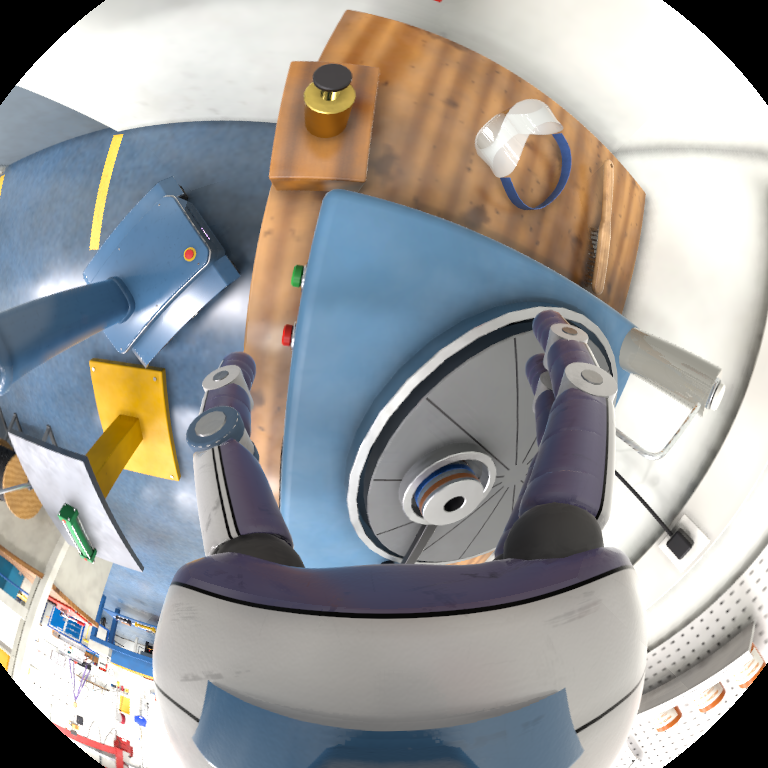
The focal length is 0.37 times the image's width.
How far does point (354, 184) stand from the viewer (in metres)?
0.250

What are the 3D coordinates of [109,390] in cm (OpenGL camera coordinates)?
(-140.7, -3.3, -98.5)

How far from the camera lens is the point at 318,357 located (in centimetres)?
22.9

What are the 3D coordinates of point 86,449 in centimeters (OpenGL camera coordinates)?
(-193.0, -42.5, -109.4)

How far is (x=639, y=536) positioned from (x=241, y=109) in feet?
5.696

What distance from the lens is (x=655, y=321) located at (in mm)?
398

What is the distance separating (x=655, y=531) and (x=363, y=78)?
85.0 cm

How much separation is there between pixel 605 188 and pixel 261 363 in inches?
25.24

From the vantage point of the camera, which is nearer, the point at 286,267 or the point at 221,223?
the point at 286,267

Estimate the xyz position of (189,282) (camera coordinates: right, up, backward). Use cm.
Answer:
(-66.5, 34.7, -77.8)

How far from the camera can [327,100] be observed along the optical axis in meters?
0.150

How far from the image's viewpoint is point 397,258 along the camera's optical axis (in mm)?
209

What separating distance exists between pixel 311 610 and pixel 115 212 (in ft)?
5.228

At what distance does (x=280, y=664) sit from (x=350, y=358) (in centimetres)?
22.4

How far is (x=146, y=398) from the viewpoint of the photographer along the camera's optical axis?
1066 mm

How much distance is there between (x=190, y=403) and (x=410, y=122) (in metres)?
1.428

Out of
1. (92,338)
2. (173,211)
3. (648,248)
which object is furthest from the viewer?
(92,338)

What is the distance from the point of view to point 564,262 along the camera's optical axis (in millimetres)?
394

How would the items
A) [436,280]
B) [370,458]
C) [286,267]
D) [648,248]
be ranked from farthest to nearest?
1. [648,248]
2. [286,267]
3. [370,458]
4. [436,280]

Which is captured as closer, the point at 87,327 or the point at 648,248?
the point at 648,248

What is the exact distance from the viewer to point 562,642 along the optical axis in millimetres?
18

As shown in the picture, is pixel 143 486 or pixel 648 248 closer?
pixel 648 248

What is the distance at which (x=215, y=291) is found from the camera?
855 mm
